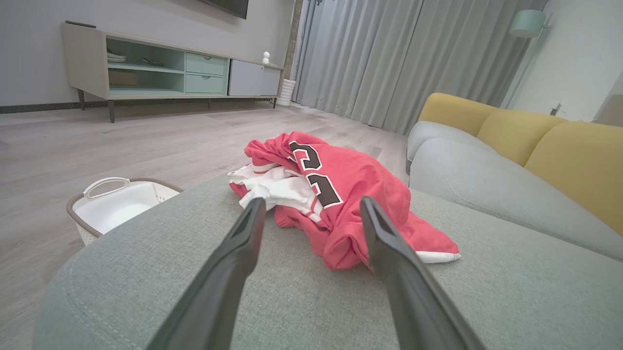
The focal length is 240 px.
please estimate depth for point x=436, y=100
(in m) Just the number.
2.56
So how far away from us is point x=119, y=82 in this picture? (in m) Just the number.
1.54
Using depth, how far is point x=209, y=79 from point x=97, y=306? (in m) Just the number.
2.10
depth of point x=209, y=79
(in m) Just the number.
1.92
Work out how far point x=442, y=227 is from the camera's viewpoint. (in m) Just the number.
0.34
